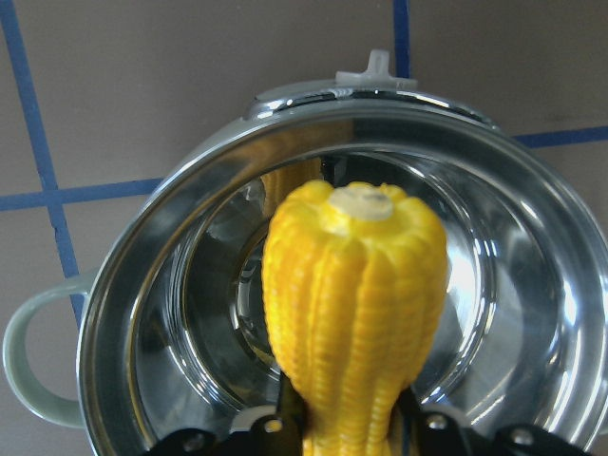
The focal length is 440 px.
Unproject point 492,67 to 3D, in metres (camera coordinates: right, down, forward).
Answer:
(0.123, -0.107, 0.294)

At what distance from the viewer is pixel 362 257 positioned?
0.306ft

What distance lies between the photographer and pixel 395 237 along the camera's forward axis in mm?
98

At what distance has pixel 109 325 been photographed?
183 mm

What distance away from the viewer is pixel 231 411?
0.864 feet

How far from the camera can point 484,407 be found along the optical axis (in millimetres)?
253

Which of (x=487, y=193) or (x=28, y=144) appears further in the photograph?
(x=28, y=144)

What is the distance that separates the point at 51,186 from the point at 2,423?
192 mm

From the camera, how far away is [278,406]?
0.411 ft

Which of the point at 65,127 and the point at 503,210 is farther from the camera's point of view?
the point at 65,127

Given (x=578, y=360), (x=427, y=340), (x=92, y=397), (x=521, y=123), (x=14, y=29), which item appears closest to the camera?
(x=427, y=340)

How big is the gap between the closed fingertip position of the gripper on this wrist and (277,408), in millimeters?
42

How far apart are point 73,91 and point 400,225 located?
0.26m

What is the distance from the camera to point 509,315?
252 millimetres

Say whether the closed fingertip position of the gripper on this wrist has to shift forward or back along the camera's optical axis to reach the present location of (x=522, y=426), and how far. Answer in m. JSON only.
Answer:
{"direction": "back", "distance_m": 0.049}

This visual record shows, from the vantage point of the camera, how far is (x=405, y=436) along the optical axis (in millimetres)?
126

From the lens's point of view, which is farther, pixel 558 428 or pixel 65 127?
pixel 65 127

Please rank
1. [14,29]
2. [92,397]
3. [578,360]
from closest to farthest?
[92,397] < [578,360] < [14,29]

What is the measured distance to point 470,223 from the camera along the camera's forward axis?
25.3 centimetres

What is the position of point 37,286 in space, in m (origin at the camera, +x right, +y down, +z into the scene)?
(-0.189, 0.041, 0.306)

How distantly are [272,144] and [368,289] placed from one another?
0.10 m

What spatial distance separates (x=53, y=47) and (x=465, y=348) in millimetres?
318

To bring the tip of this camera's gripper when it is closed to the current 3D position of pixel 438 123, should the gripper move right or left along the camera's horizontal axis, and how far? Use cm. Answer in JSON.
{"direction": "right", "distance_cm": 3.9}

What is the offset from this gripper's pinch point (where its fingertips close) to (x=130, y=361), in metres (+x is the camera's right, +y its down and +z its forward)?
(-0.091, 0.002, 0.036)

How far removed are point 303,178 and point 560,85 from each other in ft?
0.67

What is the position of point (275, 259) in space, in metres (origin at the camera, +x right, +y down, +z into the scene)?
(-0.008, 0.008, 0.102)

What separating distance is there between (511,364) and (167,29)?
285mm
